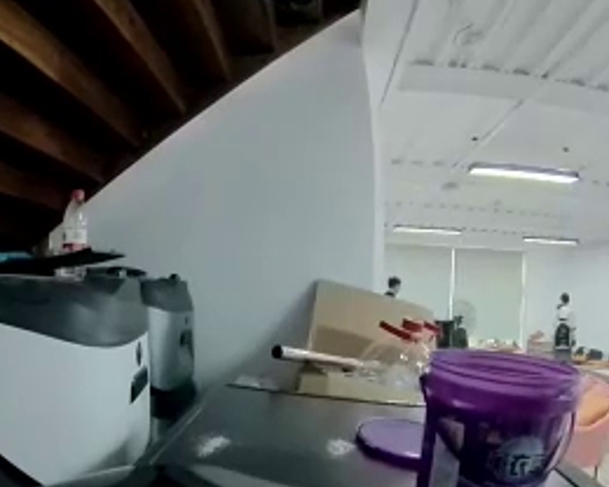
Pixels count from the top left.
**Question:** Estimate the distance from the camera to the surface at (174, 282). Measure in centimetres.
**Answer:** 126.3

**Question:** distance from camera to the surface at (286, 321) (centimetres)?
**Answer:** 167.1

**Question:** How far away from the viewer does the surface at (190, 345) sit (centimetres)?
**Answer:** 134.1

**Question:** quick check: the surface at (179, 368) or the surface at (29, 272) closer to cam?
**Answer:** surface at (29, 272)

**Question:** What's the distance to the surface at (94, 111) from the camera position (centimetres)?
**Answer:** 119.4

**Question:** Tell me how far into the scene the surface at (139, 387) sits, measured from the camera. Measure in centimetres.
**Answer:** 61.5

